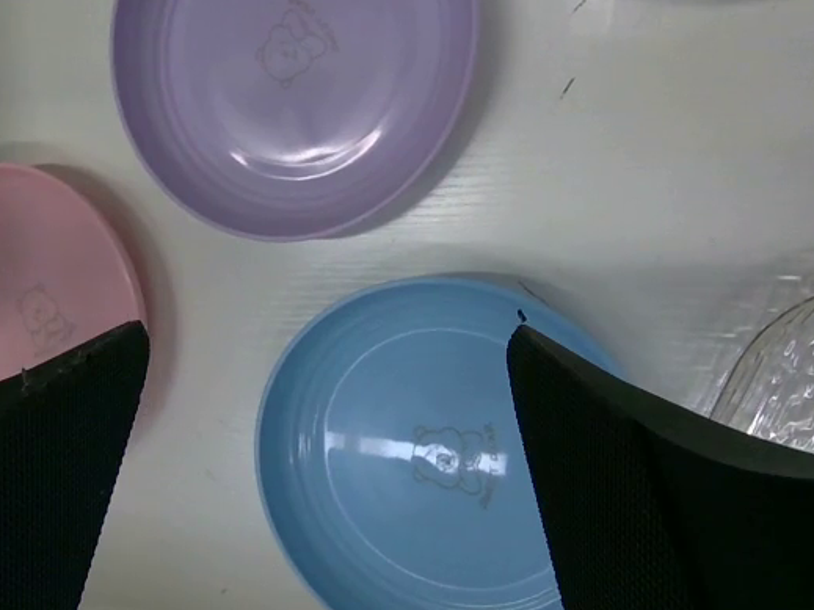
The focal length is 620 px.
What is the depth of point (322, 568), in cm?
32.7
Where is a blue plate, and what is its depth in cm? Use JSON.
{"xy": [396, 490], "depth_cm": 32.5}
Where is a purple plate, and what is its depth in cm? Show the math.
Position in the image: (295, 29)
Opposite edges: (113, 63), (472, 63)
Size in pixels = 472 − 113 = 359 px
Physical size ≈ 19.3 cm
Depth = focal length × physical size ÷ size in pixels = 620 × 19.3 ÷ 359 = 33.3 cm
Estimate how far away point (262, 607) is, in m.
0.367
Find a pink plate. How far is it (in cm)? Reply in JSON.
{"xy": [16, 272], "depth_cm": 40.6}
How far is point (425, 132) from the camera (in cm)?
30.5
